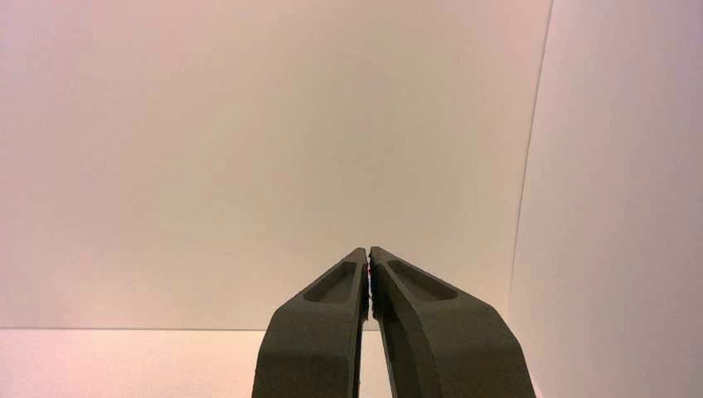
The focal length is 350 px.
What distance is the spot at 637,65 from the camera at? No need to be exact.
38 centimetres
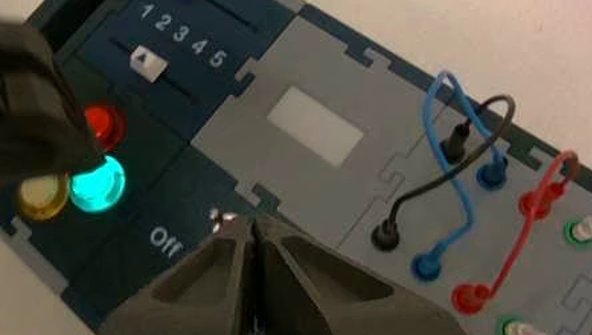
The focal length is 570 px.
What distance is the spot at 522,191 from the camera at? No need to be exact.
29 centimetres
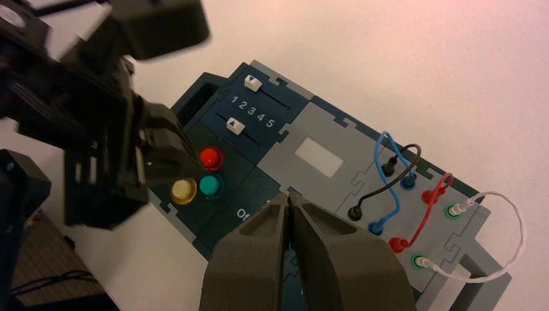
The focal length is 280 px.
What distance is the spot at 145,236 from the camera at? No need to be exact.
40 centimetres
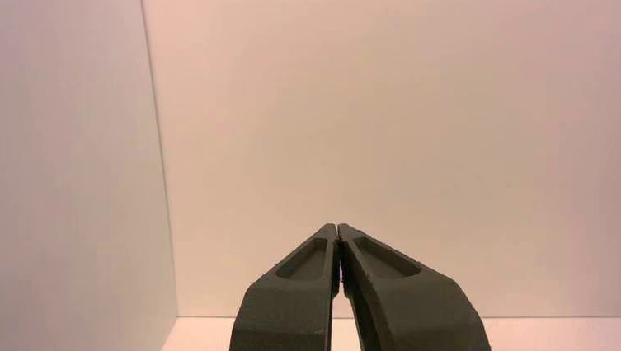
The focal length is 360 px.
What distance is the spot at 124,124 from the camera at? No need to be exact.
53 centimetres
